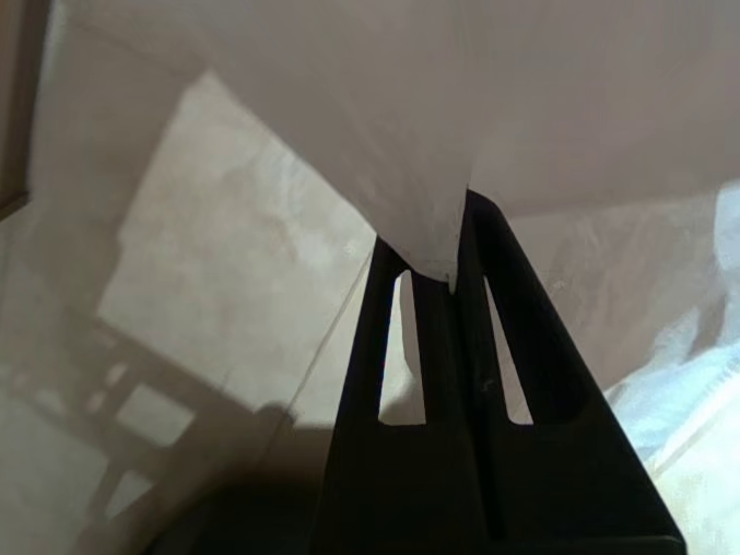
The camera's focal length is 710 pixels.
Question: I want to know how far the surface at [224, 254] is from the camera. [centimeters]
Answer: 61.7cm

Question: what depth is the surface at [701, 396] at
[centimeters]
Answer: 56.8cm

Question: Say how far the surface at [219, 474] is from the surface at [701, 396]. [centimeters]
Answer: 47.7cm

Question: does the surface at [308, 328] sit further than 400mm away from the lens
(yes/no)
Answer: Yes

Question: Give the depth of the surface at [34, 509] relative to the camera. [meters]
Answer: 0.880m

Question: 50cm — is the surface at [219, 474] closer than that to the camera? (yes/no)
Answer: No

